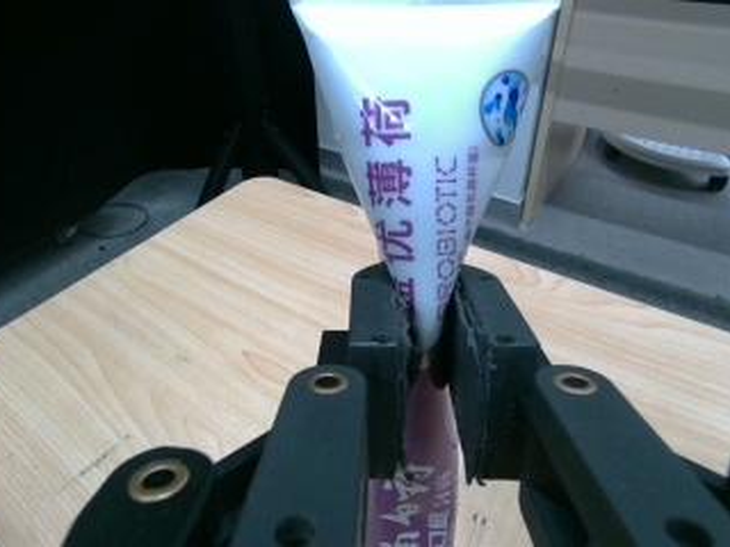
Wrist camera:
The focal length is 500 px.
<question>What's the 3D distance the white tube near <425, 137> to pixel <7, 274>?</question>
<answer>1.61 m</answer>
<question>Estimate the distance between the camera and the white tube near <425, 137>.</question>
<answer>0.08 m</answer>
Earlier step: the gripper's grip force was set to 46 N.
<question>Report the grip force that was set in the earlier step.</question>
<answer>The grip force was set to 46 N.</answer>
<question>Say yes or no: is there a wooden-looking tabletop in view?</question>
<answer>Yes</answer>
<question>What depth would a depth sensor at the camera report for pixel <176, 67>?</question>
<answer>1.42 m</answer>
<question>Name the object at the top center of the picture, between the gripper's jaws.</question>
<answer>A toothpaste-style squeeze tube</answer>
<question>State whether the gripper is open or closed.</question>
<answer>The gripper is closed, pinching the item it holds.</answer>
